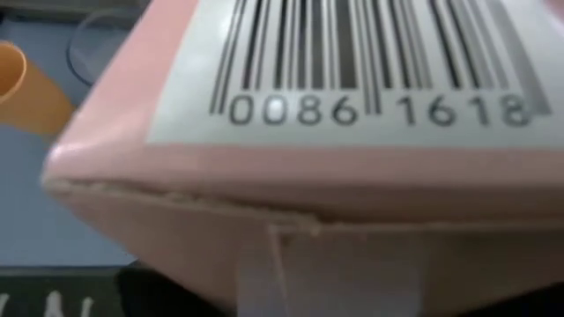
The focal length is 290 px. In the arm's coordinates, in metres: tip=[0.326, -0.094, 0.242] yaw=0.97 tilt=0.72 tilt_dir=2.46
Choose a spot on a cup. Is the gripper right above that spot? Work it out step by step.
Cup: at (36, 106)
Going straight down, the gripper lands at: (310, 211)
Error right in the picture ≈ -0.273 m
Error up in the picture ≈ 0.149 m
Picture right, in the arm's axes = (cos(yaw), sin(yaw)) = (cos(0.97), sin(0.97)) = (0.565, 0.825)
Picture up, in the arm's axes = (-sin(yaw), cos(yaw)) = (-0.825, 0.565)
Move = error right × picture right + error up × picture up = -0.273 × (0.565, 0.825) + 0.149 × (-0.825, 0.565) = (-0.277, -0.141) m
New position = tip + move = (0.326, -0.094) + (-0.277, -0.141) = (0.049, -0.235) m
Distance to move = √((-0.277)² + (-0.141)²) = 0.311 m
Lined up (within 0.02 m)? 0.311 ≥ 0.02, so no
